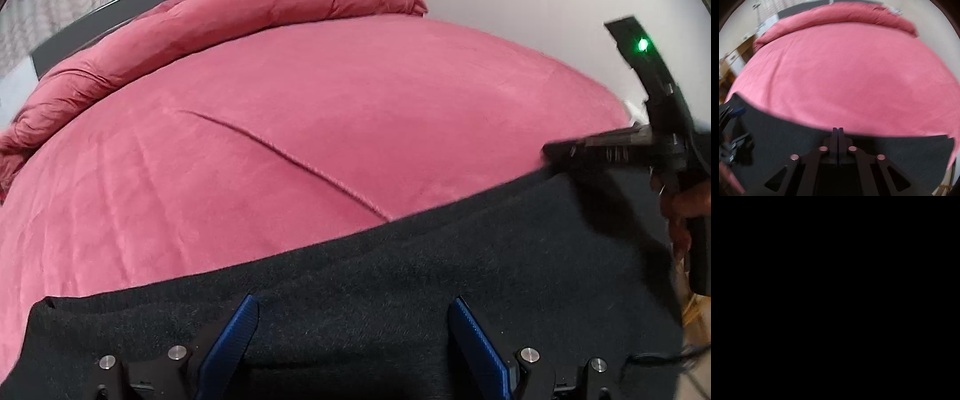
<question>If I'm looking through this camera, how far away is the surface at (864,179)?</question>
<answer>4.4 cm.</answer>
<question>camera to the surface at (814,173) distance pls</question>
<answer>4.9 cm.</answer>
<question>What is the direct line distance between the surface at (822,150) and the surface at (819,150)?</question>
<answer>0.3 cm.</answer>
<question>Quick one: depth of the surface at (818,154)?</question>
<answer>7.1 cm.</answer>
